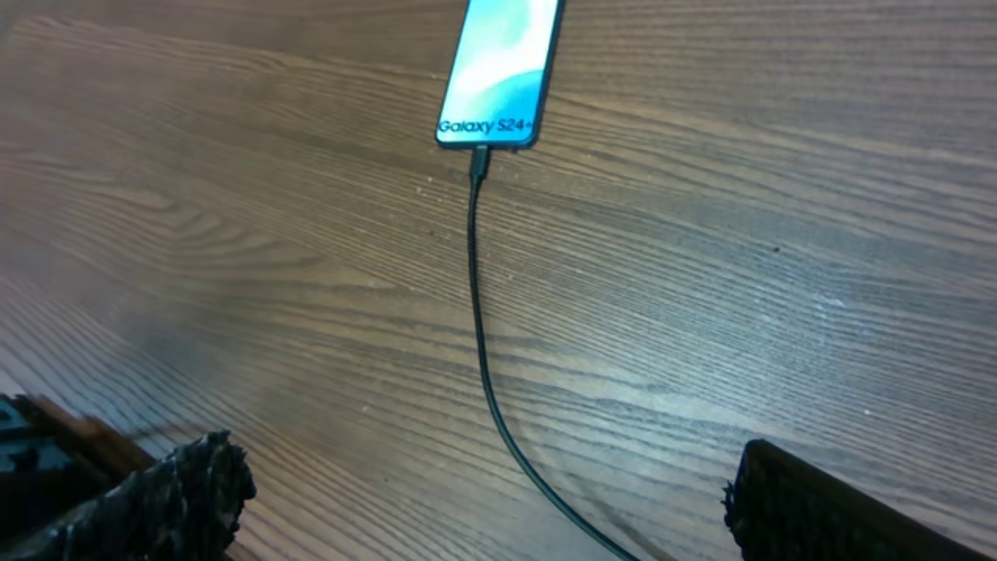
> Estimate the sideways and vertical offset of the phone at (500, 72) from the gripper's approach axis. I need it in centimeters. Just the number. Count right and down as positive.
0.3, -5.6
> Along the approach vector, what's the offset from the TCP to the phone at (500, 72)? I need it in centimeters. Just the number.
31.5
